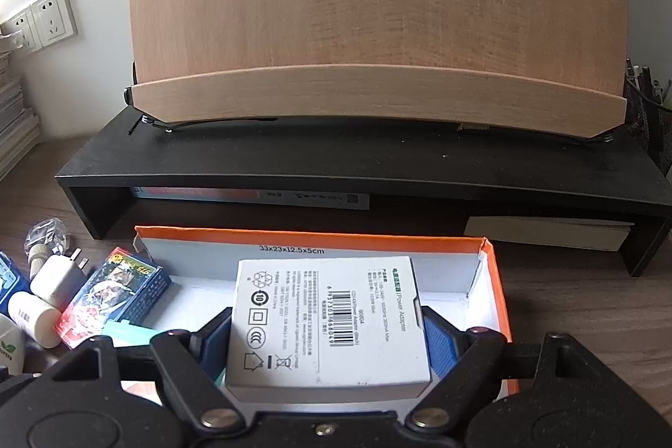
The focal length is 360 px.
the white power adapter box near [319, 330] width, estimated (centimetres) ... 6.7
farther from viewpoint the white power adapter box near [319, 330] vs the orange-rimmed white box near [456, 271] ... orange-rimmed white box
